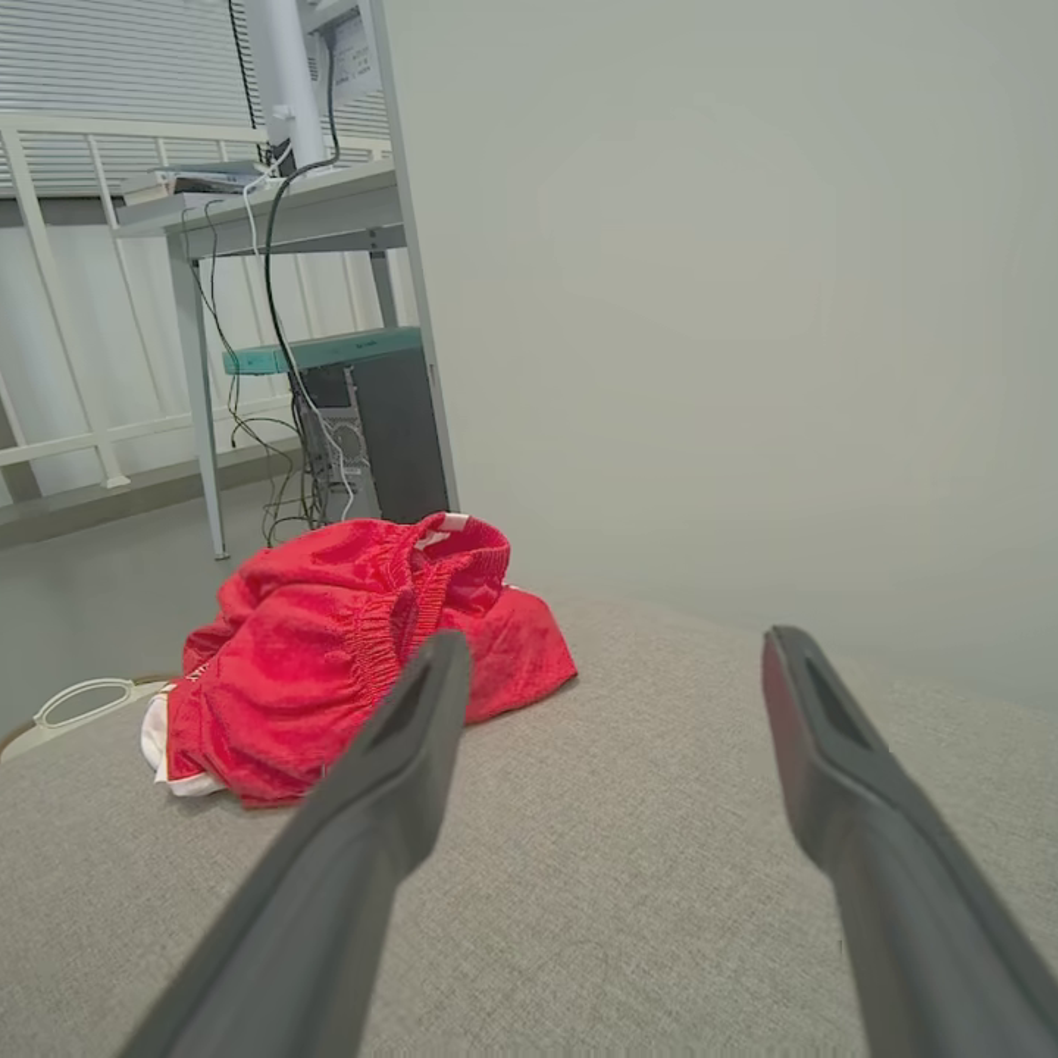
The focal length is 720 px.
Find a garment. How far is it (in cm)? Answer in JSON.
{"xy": [329, 645], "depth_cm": 35.2}
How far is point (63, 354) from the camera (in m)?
2.165
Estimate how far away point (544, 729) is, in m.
0.384
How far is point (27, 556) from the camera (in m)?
2.205
